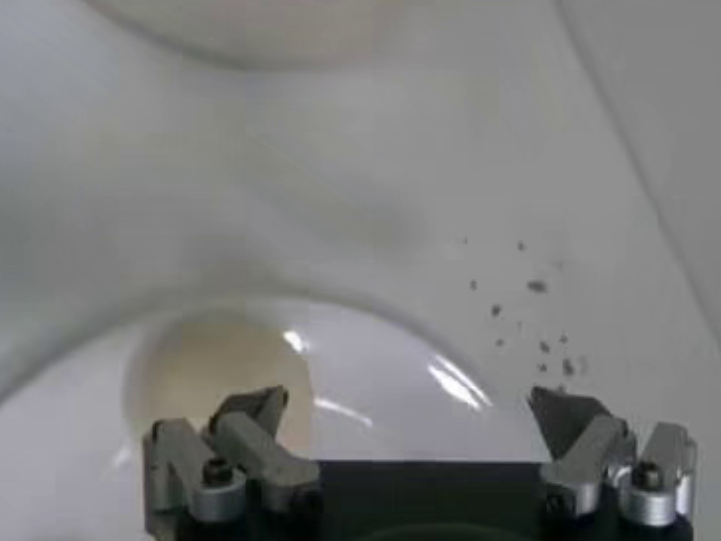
1. Which is at a greater distance from the camera, the surface at (x=609, y=216) or the surface at (x=111, y=242)?
surface at (x=609, y=216)
2. how far away is the surface at (x=690, y=189) from the camera in this shot
Measure in centimetres.
49.1
3. Estimate the camera's range to the surface at (x=218, y=42). Measure in centimetres.
38.2
4. Does the gap between the lens and the surface at (x=668, y=528) exceed 32 cm?
No.
